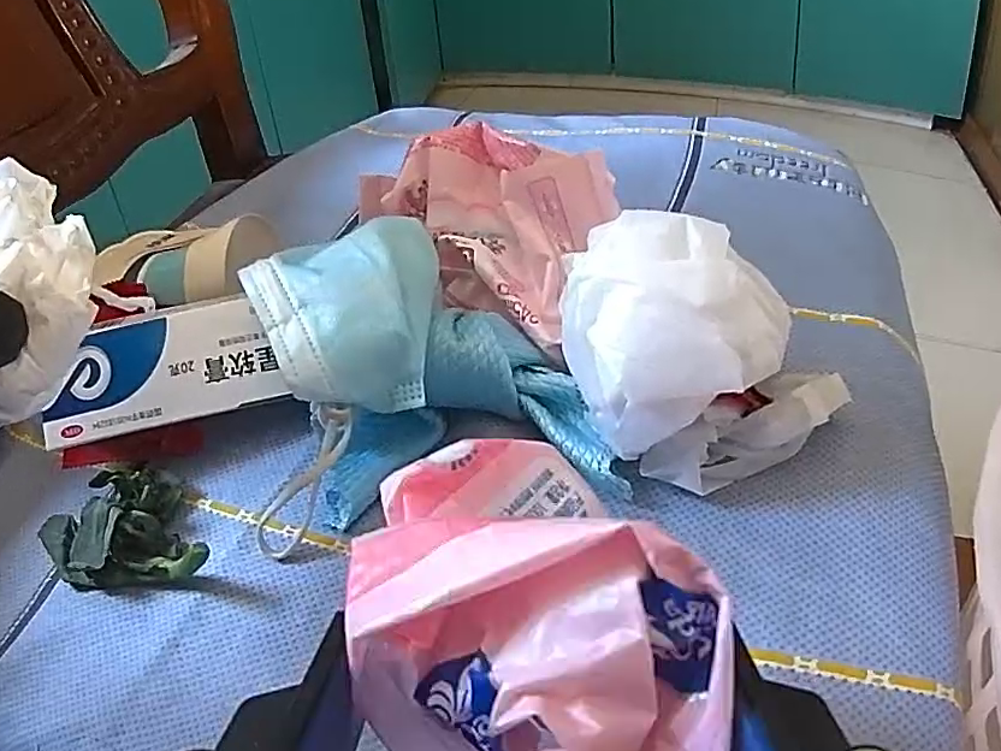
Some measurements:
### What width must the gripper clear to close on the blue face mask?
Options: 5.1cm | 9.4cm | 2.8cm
5.1cm

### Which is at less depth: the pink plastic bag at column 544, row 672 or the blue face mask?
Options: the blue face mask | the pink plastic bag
the pink plastic bag

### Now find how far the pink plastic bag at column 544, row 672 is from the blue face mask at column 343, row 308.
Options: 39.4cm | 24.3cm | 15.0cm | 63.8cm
15.0cm

